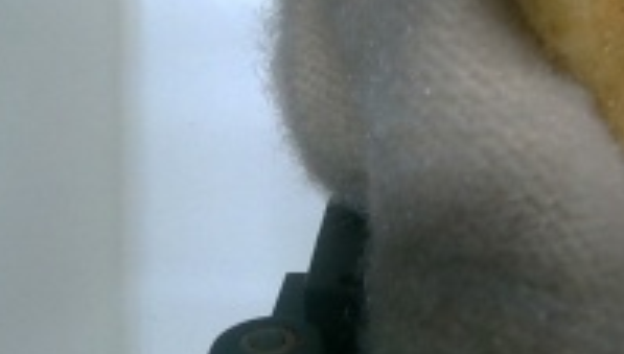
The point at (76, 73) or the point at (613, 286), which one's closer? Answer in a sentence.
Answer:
The point at (613, 286) sits closer.
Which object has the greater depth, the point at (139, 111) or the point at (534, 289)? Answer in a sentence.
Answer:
The point at (139, 111) is the more distant one.
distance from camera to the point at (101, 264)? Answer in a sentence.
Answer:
The camera is 23.0 cm from the point at (101, 264).
